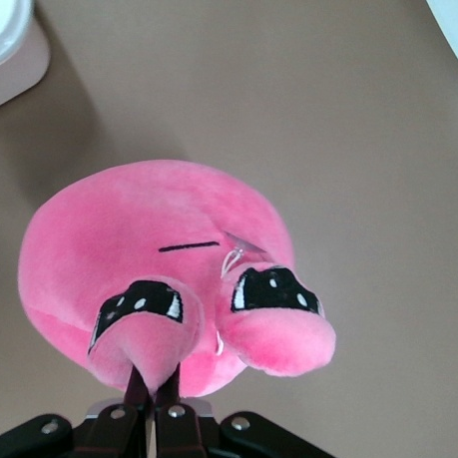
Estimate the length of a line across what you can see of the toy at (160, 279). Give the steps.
Actual span ~ 16.5 cm
Edge pixels: (25, 308), (292, 253)
Apparent span = sqrt((292 - 25)**2 + (308 - 253)**2) = 273 px
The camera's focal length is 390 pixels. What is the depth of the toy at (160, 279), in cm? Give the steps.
Distance = focal length * actual span / apparent span = 390 * 16.5 / 273 = 23.6 cm
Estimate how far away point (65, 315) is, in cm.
21.9
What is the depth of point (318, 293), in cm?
49.2
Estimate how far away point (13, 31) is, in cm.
34.0
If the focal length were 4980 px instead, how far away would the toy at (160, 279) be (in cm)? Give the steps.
Distance = focal length * actual span / apparent span = 4980 * 16.5 / 273 = 301.0 cm
